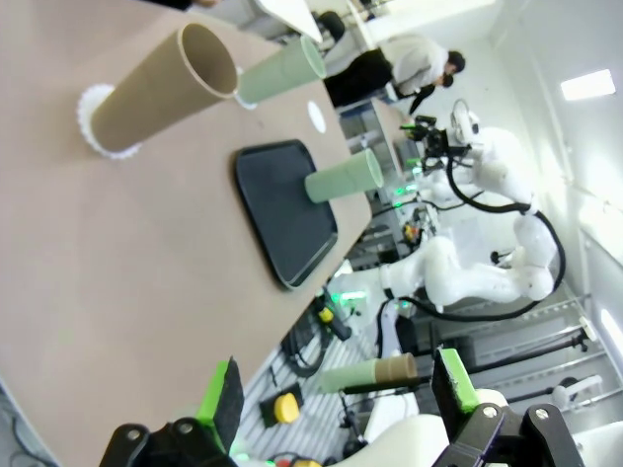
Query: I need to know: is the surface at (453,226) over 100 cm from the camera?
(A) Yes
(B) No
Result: A
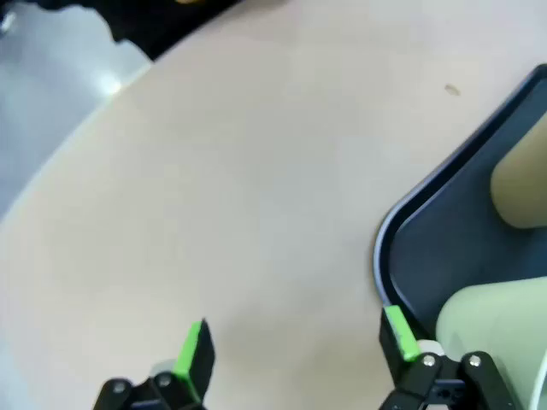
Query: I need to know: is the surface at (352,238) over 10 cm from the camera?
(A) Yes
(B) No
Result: A
